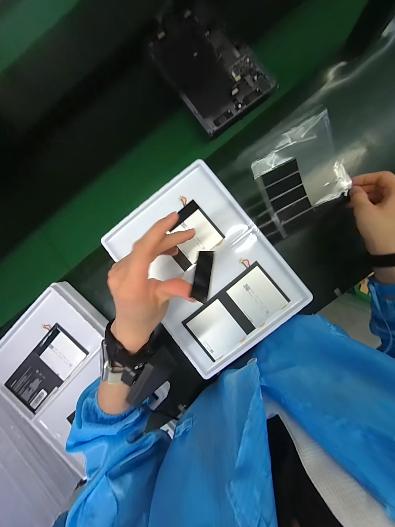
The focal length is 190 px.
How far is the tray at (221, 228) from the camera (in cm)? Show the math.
Edge pixels: (150, 196), (263, 339)
True size ≈ 32.7 cm
Size in pixels = √((263 - 150)² + (339 - 196)²) = 182 px
Distance from the camera = focal length × true size / size in pixels = 190 × 32.7 / 182 = 34.1 cm
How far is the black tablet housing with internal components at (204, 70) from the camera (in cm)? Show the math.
Edge pixels: (170, 14), (246, 113)
True size ≈ 25.7 cm
Size in pixels = √((246 - 170)² + (113 - 14)²) = 125 px
Distance from the camera = focal length × true size / size in pixels = 190 × 25.7 / 125 = 39.1 cm
